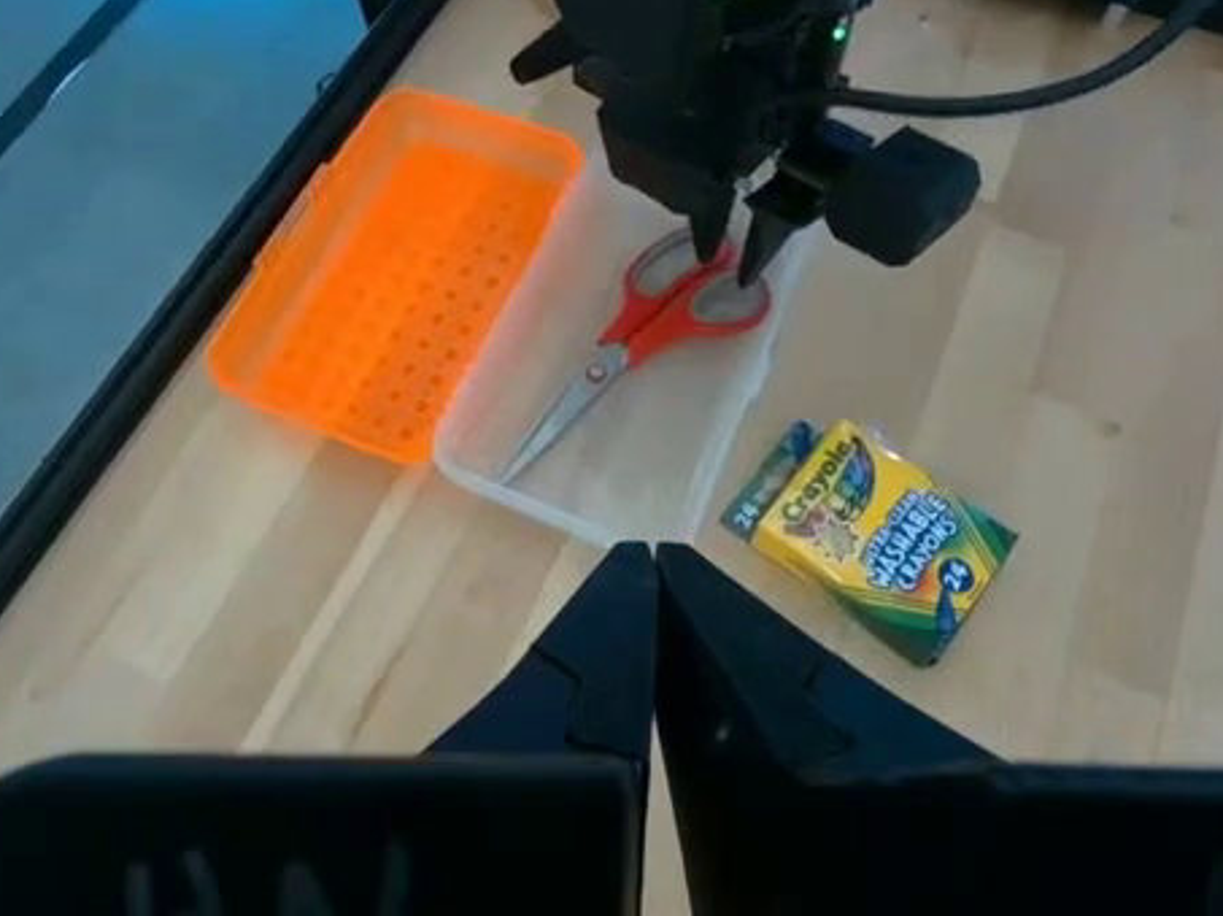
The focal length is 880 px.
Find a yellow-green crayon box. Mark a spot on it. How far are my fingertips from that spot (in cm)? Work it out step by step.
Where the fingertips would meet: at (652, 591), depth ≈ 11.0 cm
Yellow-green crayon box: at (843, 512), depth ≈ 40.7 cm
Forward = object depth − fingertip depth = 40.7 − 11.0 = 29.7 cm
Right of the fingertips ≈ 11.6 cm
Down from the fingertips ≈ 1.5 cm
Distance = √(forward² + right² + down²) = √(29.7² + 11.6² + 1.5²) = 31.9 cm
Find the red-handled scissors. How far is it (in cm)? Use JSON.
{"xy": [687, 303], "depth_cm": 48.0}
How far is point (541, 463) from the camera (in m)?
0.453
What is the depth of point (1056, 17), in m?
0.571
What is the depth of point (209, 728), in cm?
40.9
